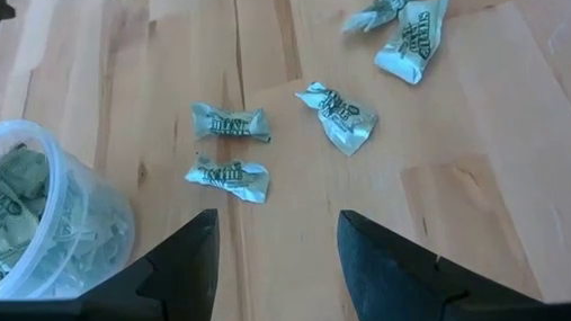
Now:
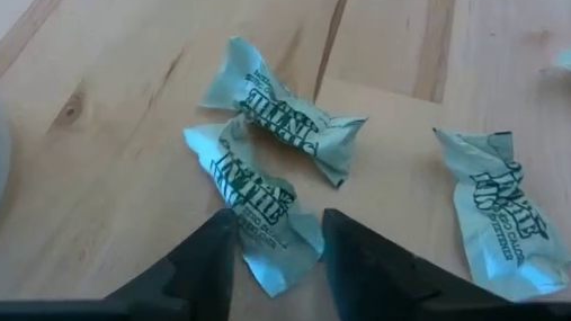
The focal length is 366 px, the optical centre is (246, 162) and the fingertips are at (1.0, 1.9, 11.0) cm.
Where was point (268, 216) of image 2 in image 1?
[237, 177]
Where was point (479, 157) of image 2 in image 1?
[314, 96]
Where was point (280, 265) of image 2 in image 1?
[256, 189]
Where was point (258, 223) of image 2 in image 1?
[235, 183]
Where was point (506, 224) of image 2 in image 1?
[337, 118]
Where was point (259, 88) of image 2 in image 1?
[214, 118]
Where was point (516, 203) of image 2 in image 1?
[339, 106]
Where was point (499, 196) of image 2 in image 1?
[330, 108]
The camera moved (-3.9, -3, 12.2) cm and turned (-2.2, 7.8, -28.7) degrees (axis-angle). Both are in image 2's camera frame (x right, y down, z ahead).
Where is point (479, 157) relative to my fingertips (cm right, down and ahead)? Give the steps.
Match in image 1: (314, 96)
Lens distortion: small
Corrected for the turn = (314, 96) rotated by (2.2, -7.8, 28.7) degrees = (292, 112)
Parallax in x = 292 − 479 = -187 px
Pixels from centre = 292 − 246 = 46 px
Depth = (focal length × move right − pixels from centre × move ahead) ÷ parallax = (366 × (-3.9) − 46 × 12.2) ÷ (-187) = (-1427.4 − 561.2) ÷ (-187) = -1988.6 ÷ (-187) = 10.6 cm
Right of the camera = (x − centre x) × depth ÷ focal length = (479 − 246) × 10.6 ÷ 366 = 6.7 cm
Down from the camera = (y − centre y) × depth ÷ focal length = (157 − 162) × 10.6 ÷ 366 = -0.1 cm
Offset = (right, down, depth) − fingertips = (6.7, -0.1, 10.6) − (1.0, 1.9, 11.0) = (5.7, -2.0, -0.4) cm
Between the fingers? no
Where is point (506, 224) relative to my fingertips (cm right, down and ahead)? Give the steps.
Match in image 1: (337, 118)
Lens distortion: small
Corrected for the turn = (337, 118) rotated by (2.2, -7.8, 28.7) degrees = (301, 142)
Parallax in x = 301 − 506 = -205 px
Pixels from centre = 301 − 246 = 55 px
Depth = (focal length × move right − pixels from centre × move ahead) ÷ parallax = (366 × (-3.9) − 55 × 12.2) ÷ (-205) = (-1427.4 − 671) ÷ (-205) = -2098.4 ÷ (-205) = 10.2 cm
Right of the camera = (x − centre x) × depth ÷ focal length = (506 − 246) × 10.2 ÷ 366 = 7.2 cm
Down from the camera = (y − centre y) × depth ÷ focal length = (224 − 162) × 10.2 ÷ 366 = 1.7 cm
Offset = (right, down, depth) − fingertips = (7.2, 1.7, 10.2) − (1.0, 1.9, 11.0) = (6.2, -0.2, -0.8) cm
Between the fingers? no
